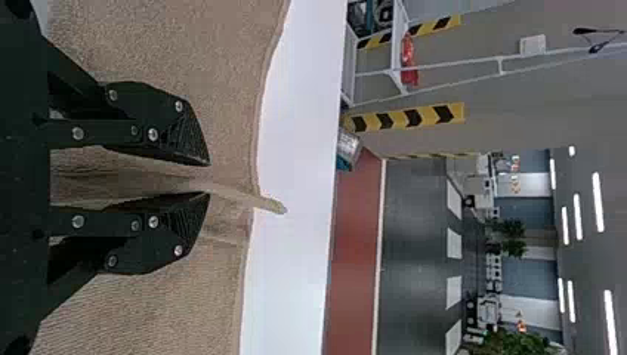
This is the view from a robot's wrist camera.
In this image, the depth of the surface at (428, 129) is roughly 2.15 metres.
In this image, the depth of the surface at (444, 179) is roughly 5.90 metres.
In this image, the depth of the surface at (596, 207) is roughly 6.51 metres.
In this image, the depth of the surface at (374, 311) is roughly 2.88 metres.
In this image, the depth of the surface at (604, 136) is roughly 2.01 metres.
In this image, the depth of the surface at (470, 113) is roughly 1.89 metres.
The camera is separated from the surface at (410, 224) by 3.91 metres.
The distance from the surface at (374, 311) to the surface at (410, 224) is 1.36 metres.
